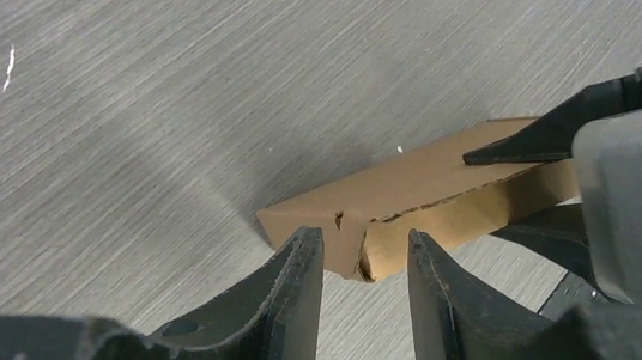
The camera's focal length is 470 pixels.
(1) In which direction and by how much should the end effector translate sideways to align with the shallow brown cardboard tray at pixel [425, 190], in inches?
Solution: Right: 1.1 inches.
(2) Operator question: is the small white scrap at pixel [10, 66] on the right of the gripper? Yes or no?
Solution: No.
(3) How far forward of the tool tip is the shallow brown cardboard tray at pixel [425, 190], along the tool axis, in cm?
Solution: 5.5 centimeters.
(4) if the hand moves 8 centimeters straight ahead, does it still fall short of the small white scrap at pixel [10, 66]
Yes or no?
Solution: Yes.
